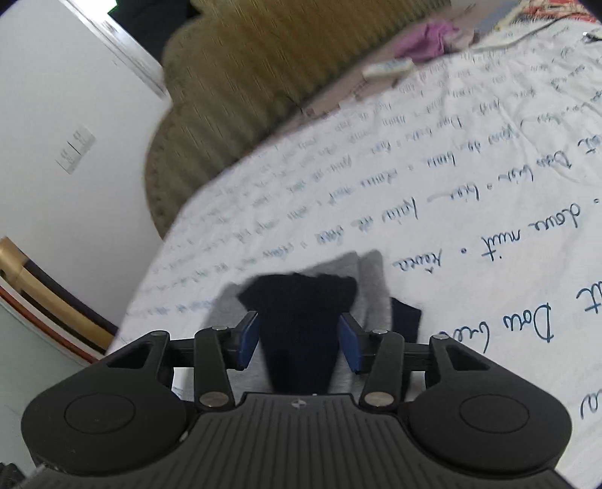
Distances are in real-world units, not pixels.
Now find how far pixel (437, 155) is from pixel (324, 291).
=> 0.197 m
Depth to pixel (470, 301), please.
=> 0.162 m
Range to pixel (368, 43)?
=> 0.975 m
